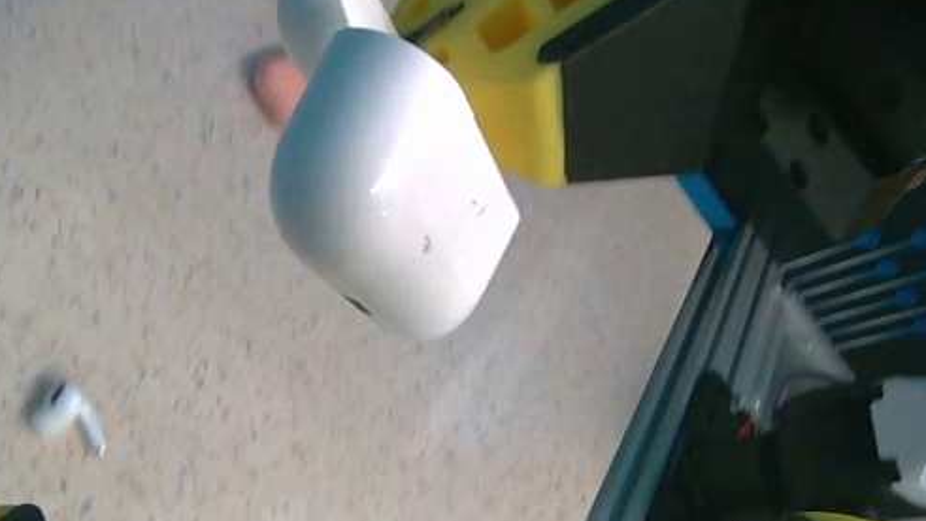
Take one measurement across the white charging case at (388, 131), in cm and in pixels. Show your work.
Real size: about 3.1 cm
Edges: (276, 220), (454, 80)
Size in the image = sqrt((454 - 276)^2 + (220 - 80)^2) = 226 px
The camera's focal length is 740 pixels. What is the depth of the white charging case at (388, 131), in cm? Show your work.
Distance from the camera = focal length * real size / size in the image = 740 * 3.1 / 226 = 10.2 cm
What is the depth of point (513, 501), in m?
0.427
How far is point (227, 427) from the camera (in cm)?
33.6
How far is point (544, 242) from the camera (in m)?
0.526
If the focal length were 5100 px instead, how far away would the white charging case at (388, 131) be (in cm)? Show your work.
Distance from the camera = focal length * real size / size in the image = 5100 * 3.1 / 226 = 70.0 cm
